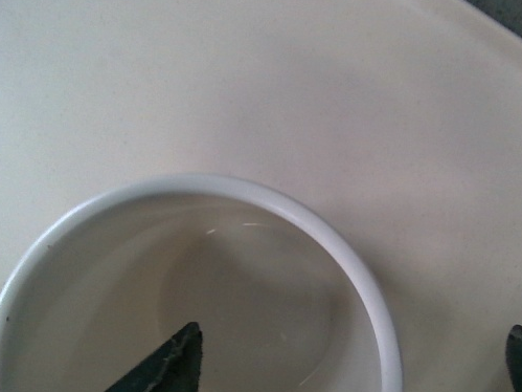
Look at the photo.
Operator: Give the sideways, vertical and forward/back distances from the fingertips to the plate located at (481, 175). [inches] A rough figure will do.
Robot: 2 inches right, 0 inches up and 4 inches forward
